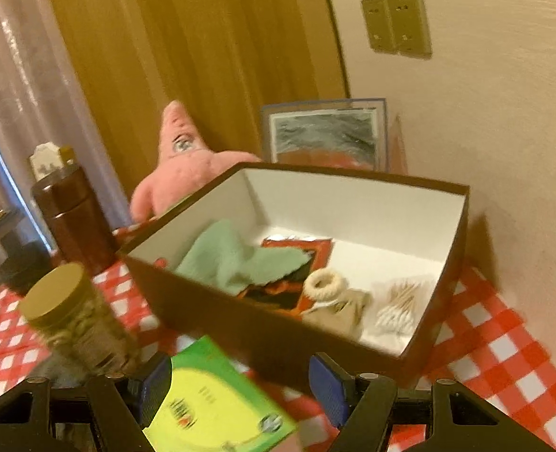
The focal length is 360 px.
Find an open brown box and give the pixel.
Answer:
[450, 278]

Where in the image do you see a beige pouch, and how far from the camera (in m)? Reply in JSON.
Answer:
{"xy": [336, 314], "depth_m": 0.377}

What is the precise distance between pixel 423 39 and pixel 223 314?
405mm

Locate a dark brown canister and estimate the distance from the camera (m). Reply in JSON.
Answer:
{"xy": [75, 221], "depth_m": 0.545}

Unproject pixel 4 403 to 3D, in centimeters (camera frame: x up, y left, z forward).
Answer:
(-4.3, 6.9, 6.2)

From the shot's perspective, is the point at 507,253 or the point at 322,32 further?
the point at 322,32

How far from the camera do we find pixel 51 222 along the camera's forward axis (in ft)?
1.76

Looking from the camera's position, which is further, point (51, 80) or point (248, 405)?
point (51, 80)

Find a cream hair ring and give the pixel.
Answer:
[325,286]

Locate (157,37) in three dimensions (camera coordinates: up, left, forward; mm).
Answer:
(360, 211, 570)

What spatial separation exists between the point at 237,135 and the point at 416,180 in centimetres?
40.7

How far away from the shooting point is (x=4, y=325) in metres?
0.50

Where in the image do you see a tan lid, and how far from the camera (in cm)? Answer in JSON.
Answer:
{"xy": [52, 292], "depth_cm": 32.3}

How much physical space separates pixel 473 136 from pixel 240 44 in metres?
0.45

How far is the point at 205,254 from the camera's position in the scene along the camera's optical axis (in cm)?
46.5

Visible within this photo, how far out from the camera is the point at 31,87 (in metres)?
1.19

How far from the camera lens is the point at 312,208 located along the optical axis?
518mm

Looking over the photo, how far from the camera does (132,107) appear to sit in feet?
2.04

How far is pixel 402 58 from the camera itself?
458 millimetres

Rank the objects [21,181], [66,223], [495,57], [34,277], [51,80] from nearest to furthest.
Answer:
[495,57], [66,223], [34,277], [51,80], [21,181]

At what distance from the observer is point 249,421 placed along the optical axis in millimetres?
218

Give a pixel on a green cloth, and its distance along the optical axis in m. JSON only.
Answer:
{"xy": [232, 257], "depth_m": 0.462}

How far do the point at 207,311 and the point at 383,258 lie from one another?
253 millimetres
